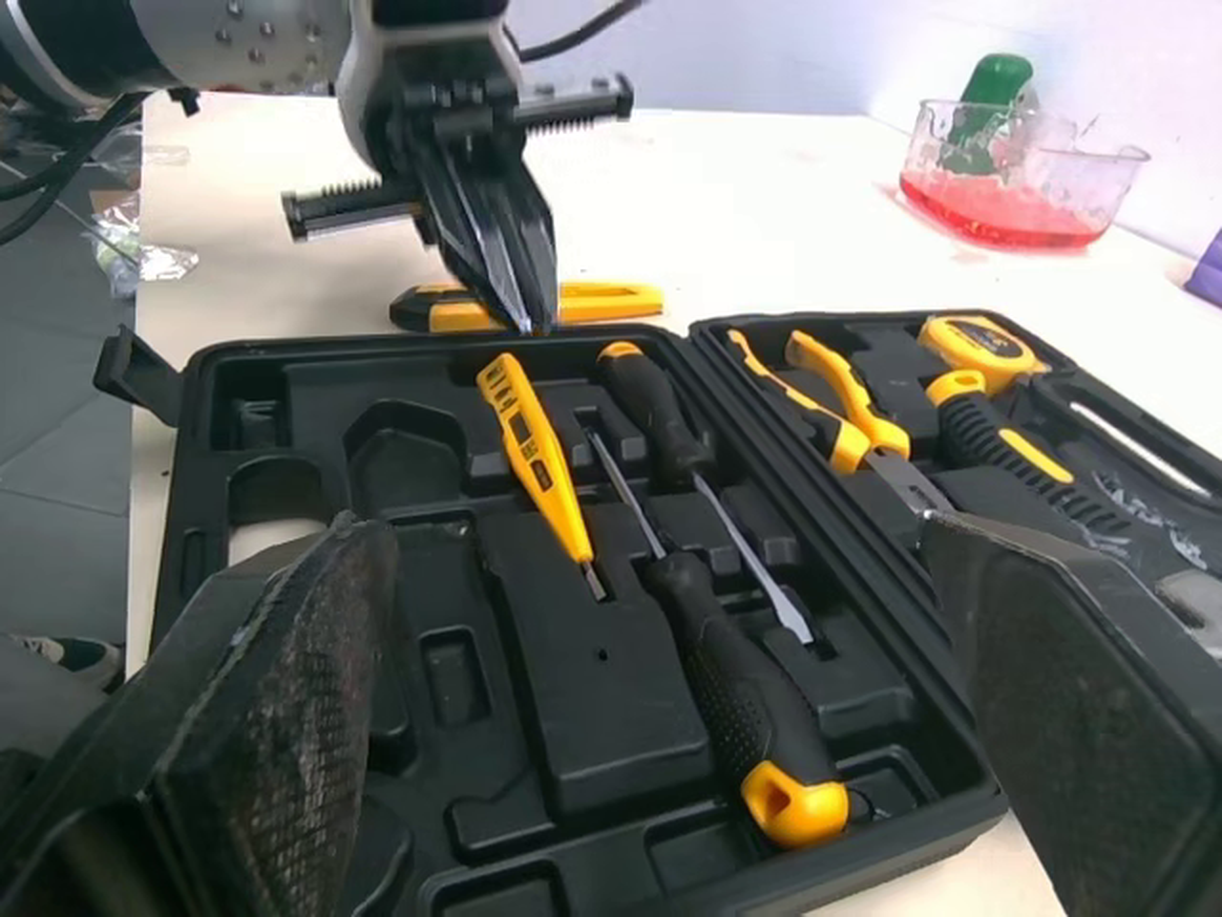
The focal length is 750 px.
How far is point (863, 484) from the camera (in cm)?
25.8
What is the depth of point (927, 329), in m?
0.37
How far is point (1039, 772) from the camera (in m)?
0.07
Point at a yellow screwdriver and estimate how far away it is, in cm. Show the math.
Position in the image: (531, 444)
Edge pixels: (527, 489), (568, 469)
Apparent span = sqrt((568 - 527)**2 + (489 - 469)**2) = 46 px
Physical span ~ 1.5 cm
Distance from the camera = focal length * physical span / apparent span = 750 * 1.5 / 46 = 24.5 cm
